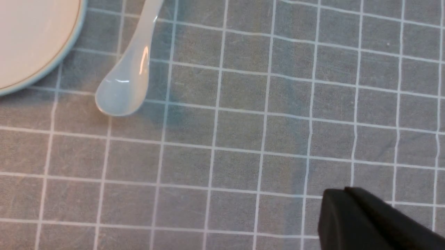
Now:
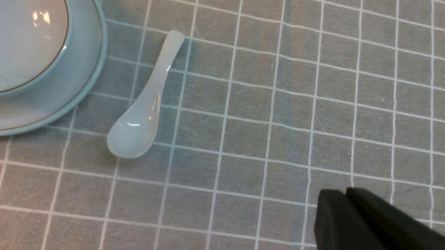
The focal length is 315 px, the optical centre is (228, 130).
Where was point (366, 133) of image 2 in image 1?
[371, 80]
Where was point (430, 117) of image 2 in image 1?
[439, 60]
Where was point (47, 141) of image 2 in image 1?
[33, 103]
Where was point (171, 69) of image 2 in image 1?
[159, 19]
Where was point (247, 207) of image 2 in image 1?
[247, 162]
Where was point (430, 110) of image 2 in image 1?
[439, 53]
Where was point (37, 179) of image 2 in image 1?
[28, 143]
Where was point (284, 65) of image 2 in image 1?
[282, 9]
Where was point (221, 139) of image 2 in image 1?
[217, 94]
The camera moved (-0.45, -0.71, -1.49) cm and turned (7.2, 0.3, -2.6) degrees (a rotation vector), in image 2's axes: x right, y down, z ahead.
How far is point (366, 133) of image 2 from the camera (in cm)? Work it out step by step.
In image 1: (371, 80)
Lens distortion: small
With the camera's turn undone = (371, 80) rotated by (-7.2, -0.3, 2.6) degrees = (369, 126)
Shift in y = 126 - 133 = -7 px, too small to triangulate
Depth by eye: about 35.4 cm
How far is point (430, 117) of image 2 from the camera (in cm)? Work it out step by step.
In image 1: (439, 60)
Lens distortion: small
With the camera's turn undone = (439, 60) rotated by (-7.2, -0.3, 2.6) degrees = (435, 110)
Shift in y = 110 - 117 = -7 px, too small to triangulate
Depth by eye: about 37.3 cm
